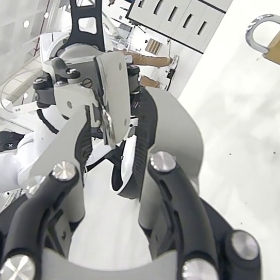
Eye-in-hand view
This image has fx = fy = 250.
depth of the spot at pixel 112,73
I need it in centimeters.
Approx. 16.2cm

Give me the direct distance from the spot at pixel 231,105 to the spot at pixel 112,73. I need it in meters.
Approx. 0.246m

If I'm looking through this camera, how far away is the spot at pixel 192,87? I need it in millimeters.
Approx. 525mm

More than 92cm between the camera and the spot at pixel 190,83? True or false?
False

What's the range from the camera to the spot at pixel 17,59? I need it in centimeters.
Approx. 526.5cm

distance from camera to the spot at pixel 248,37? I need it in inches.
Approx. 10.0in

